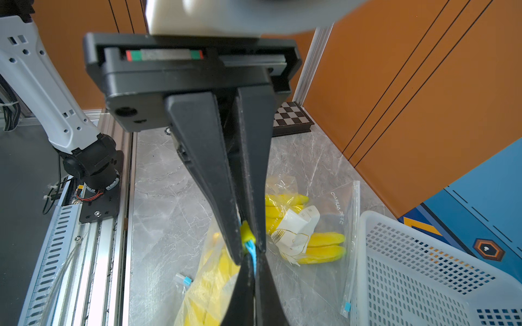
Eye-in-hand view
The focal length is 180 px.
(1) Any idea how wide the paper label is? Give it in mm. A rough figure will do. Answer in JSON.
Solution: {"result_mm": 64}
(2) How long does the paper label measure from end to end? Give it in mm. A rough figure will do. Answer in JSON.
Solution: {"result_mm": 95}
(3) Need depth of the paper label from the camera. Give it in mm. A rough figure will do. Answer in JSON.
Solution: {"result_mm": 344}
